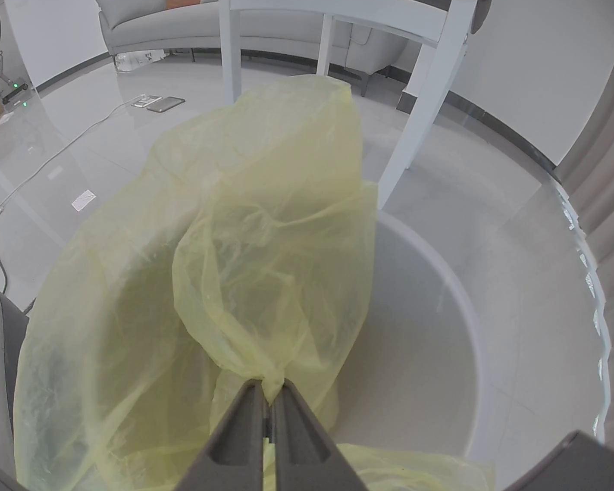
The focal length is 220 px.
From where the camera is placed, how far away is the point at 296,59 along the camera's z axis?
127.3 centimetres

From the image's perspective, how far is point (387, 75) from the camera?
4.742 ft

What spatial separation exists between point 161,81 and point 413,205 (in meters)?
1.407

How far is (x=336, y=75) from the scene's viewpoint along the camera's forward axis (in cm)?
118.7

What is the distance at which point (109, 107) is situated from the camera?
0.730 metres

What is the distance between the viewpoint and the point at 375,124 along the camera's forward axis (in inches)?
32.95

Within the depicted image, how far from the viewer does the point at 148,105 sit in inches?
28.97

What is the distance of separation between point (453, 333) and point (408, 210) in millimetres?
476

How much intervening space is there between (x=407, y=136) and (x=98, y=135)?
1004mm

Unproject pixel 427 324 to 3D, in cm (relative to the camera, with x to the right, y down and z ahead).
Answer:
(8.8, 5.4, 14.7)

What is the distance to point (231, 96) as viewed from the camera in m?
0.376

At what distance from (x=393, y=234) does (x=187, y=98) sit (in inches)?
41.79

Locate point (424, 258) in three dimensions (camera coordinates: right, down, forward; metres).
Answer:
(0.079, 0.008, 0.143)

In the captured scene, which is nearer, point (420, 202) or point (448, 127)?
point (420, 202)

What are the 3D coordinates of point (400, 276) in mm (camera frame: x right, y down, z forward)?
(70, 22, 161)

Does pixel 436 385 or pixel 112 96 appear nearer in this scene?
pixel 436 385

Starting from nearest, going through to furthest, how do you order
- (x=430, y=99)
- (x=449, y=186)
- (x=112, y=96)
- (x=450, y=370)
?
(x=450, y=370), (x=430, y=99), (x=449, y=186), (x=112, y=96)

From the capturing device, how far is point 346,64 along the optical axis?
0.920 meters

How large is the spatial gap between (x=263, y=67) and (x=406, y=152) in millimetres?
1361

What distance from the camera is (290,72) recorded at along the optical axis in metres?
1.147

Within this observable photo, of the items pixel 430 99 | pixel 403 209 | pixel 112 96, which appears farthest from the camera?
pixel 112 96

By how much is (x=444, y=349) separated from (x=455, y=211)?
1.964 ft

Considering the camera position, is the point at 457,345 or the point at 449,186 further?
the point at 449,186
